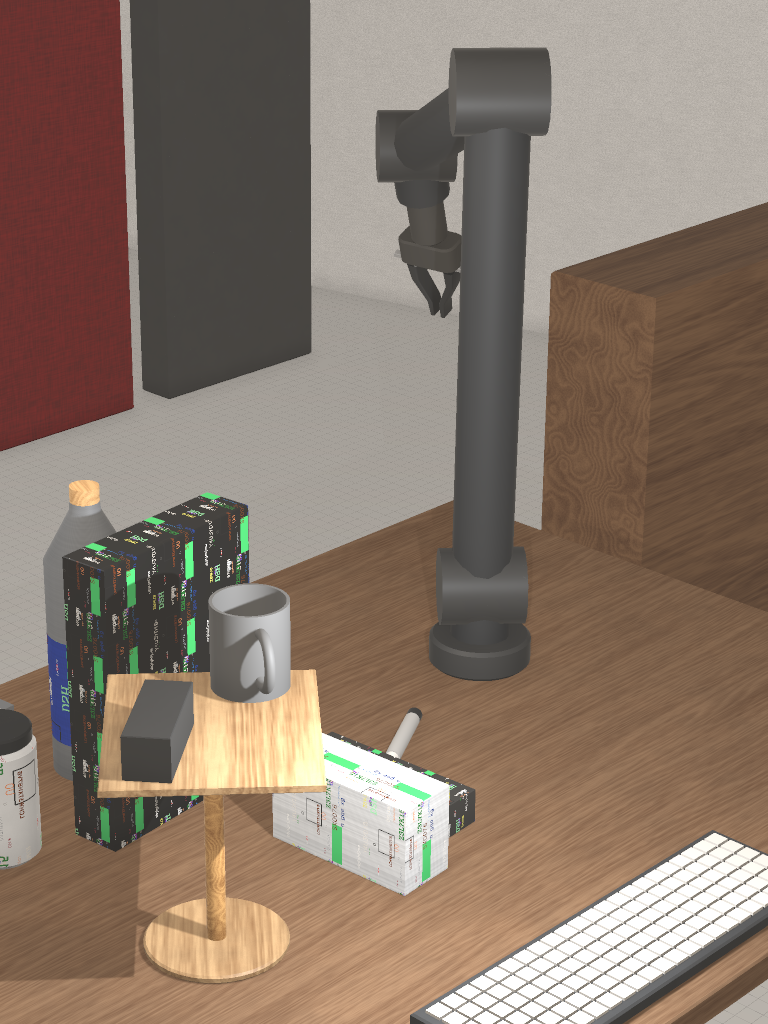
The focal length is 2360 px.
**Let me check the distance from the marker at pixel (405, 733) to the box at pixel (370, 818). Roughly is fine.**
1 ft

**depth of the marker at pixel (405, 733)
Options: 8 ft | 5 ft | 3 ft | 2 ft**
8 ft

**I want to know how far the mug at pixel (249, 643) is from pixel (88, 761). Roughly is fine.**
1 ft

**depth check: pixel (696, 694) beyond the mug at pixel (249, 643)?
Options: Yes | No**
Yes

**distance camera pixel (179, 661)
Options: 8 ft | 16 ft**
8 ft

